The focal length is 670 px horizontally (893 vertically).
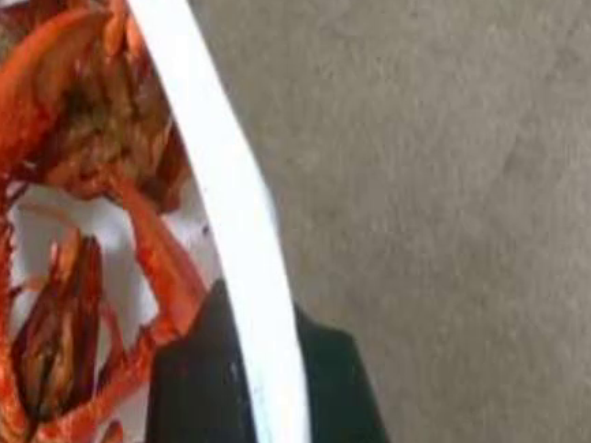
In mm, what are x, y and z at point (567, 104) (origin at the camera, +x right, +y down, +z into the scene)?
(246, -80, 666)

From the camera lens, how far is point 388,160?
686mm

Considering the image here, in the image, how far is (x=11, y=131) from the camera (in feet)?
0.48

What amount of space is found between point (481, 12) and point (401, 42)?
7.3cm

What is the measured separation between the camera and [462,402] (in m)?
0.71

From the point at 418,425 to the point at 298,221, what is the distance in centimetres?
20.3

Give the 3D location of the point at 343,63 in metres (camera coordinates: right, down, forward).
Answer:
(0.043, -0.116, 0.679)

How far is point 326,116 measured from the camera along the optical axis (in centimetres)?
68.6

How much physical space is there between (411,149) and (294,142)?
11.5 cm

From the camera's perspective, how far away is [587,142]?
2.193 ft

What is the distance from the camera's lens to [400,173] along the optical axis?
68.5cm

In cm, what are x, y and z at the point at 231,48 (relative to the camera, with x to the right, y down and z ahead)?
(-6.8, -13.0, 67.5)

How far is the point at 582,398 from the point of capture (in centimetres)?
69.4

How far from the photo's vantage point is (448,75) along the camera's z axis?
26.48 inches

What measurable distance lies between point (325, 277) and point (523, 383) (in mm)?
210

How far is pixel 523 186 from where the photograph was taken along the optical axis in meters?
0.68

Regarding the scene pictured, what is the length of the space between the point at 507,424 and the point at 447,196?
0.19 m
